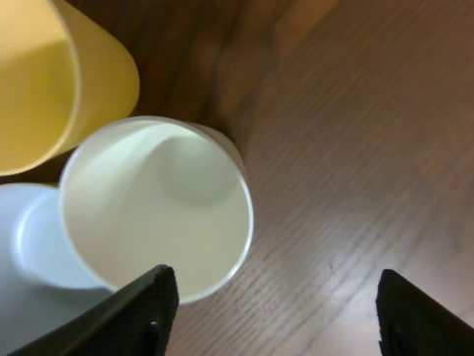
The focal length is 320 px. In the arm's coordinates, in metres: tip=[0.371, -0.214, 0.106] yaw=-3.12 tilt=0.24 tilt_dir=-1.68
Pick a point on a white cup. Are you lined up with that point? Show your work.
White cup: pixel (147, 208)
Where the gripper would land: (267, 196)
Offset right in the image ≈ -0.068 m
Offset up in the image ≈ -0.001 m
Image right, in the arm's axes = (cos(yaw), sin(yaw)) = (cos(-3.12), sin(-3.12)) = (-1.000, -0.022)
Image up, in the arm's axes = (-sin(yaw), cos(yaw)) = (0.022, -1.000)
Move = offset right × image right + offset up × image up = -0.068 × (-1.000, -0.022) + (-0.001) × (0.022, -1.000) = (0.068, 0.002) m
New position = tip + move = (0.371, -0.214) + (0.068, 0.002) = (0.439, -0.212) m
Distance to move = √(0.068² + 0.002²) = 0.068 m
Lined up (within 0.02 m)? 0.068 ≥ 0.02, so no
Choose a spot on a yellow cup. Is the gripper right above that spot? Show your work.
Yellow cup: pixel (50, 79)
Where the gripper would land: (267, 196)
Offset right in the image ≈ -0.125 m
Offset up in the image ≈ 0.072 m
Image right, in the arm's axes = (cos(yaw), sin(yaw)) = (cos(-3.12), sin(-3.12)) = (-1.000, -0.022)
Image up, in the arm's axes = (-sin(yaw), cos(yaw)) = (0.022, -1.000)
Move = offset right × image right + offset up × image up = -0.125 × (-1.000, -0.022) + 0.072 × (0.022, -1.000) = (0.127, -0.069) m
New position = tip + move = (0.371, -0.214) + (0.127, -0.069) = (0.498, -0.283) m
Distance to move = √(0.127² + (-0.069)²) = 0.145 m
Lined up (within 0.02 m)? 0.145 ≥ 0.02, so no
